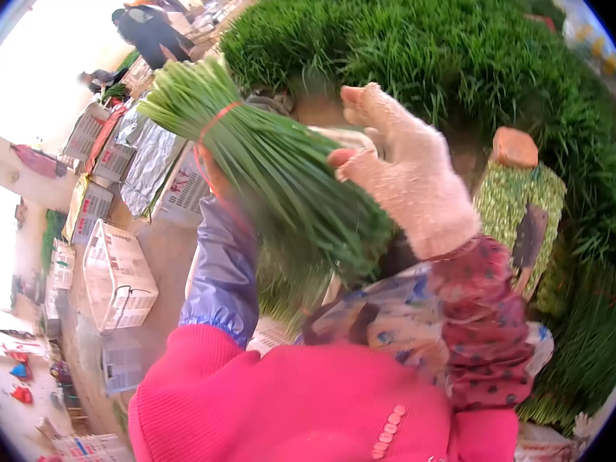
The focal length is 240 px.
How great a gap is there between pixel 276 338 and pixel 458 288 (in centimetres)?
63.6

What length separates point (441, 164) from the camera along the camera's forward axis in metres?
0.156

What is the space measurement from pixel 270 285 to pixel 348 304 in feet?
1.371

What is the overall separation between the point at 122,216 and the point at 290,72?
178.9cm

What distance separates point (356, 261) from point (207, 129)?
303mm

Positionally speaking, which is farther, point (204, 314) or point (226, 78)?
point (226, 78)

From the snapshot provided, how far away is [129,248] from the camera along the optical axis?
4.012 feet

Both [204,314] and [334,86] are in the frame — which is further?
[334,86]

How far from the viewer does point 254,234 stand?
0.368 meters

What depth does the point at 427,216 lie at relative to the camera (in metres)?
0.165

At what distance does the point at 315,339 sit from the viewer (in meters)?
0.364

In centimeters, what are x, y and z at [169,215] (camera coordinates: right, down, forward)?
(-89.3, -9.8, 133.2)

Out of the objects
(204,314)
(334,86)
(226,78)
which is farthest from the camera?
(334,86)

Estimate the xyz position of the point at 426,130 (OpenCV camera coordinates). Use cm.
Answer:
(9.2, -7.7, 15.4)

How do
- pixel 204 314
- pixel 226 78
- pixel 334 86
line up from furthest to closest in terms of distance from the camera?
pixel 334 86 → pixel 226 78 → pixel 204 314

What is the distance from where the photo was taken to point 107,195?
5.504 ft

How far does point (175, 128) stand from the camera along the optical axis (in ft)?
0.896

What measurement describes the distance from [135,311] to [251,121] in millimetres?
1322

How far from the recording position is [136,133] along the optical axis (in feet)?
3.514

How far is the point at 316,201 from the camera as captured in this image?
1.115ft

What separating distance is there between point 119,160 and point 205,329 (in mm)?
2316

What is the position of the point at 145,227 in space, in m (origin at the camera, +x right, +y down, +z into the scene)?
(-1.134, -0.022, 1.376)
